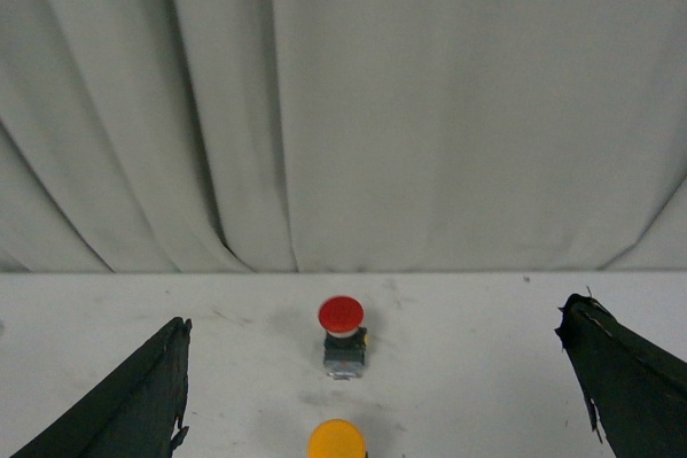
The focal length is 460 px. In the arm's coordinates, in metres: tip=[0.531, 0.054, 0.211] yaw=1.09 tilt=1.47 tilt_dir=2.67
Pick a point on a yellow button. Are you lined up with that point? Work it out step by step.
Yellow button: at (337, 452)
Where the gripper would land if it went straight down: below the picture
Error right in the picture ≈ -0.015 m
Error up in the picture ≈ 0.074 m
Picture right, in the arm's axes = (cos(yaw), sin(yaw)) = (cos(1.09), sin(1.09)) = (0.462, 0.887)
Picture up, in the arm's axes = (-sin(yaw), cos(yaw)) = (-0.887, 0.462)
Move = error right · picture right + error up · picture up = -0.015 · (0.462, 0.887) + 0.074 · (-0.887, 0.462) = (-0.073, 0.021) m
New position = tip + move = (0.531, 0.054) + (-0.073, 0.021) = (0.458, 0.075) m
Distance to move = √((-0.073)² + 0.021²) = 0.076 m
Lined up (within 0.02 m)? 0.076 ≥ 0.02, so no
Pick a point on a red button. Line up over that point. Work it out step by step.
Red button: at (342, 335)
Where the gripper would land if it went straight down: below the picture
Error right in the picture ≈ -0.008 m
Error up in the picture ≈ 0.176 m
Picture right, in the arm's axes = (cos(yaw), sin(yaw)) = (cos(1.09), sin(1.09)) = (0.462, 0.887)
Picture up, in the arm's axes = (-sin(yaw), cos(yaw)) = (-0.887, 0.462)
Move = error right · picture right + error up · picture up = -0.008 · (0.462, 0.887) + 0.176 · (-0.887, 0.462) = (-0.160, 0.074) m
New position = tip + move = (0.531, 0.054) + (-0.160, 0.074) = (0.371, 0.128) m
Distance to move = √((-0.160)² + 0.074²) = 0.176 m
Already lined up (within 0.02 m)? 0.176 ≥ 0.02, so no
